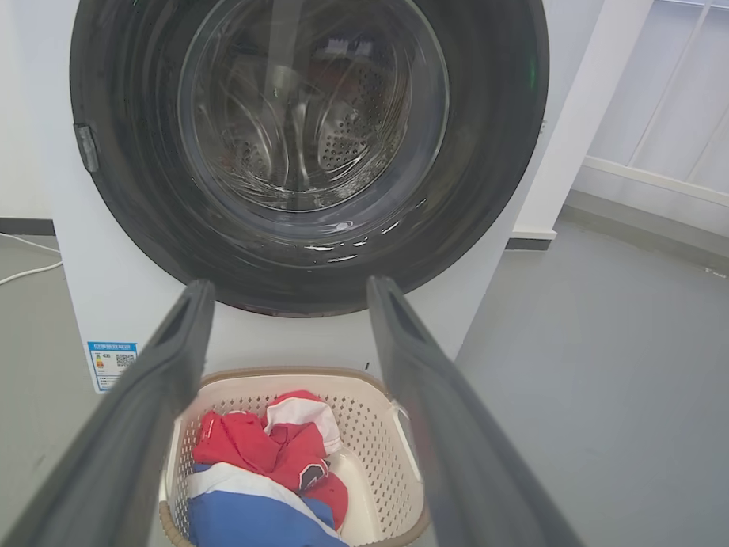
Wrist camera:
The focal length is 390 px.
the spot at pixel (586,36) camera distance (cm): 44.8
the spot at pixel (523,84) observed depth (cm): 41.9
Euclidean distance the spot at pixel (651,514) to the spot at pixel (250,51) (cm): 88.6
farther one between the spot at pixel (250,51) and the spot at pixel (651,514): spot at pixel (651,514)
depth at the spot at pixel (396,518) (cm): 49.7
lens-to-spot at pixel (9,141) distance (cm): 80.4
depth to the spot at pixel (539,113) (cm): 43.7
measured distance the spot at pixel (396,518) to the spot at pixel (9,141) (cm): 114.2
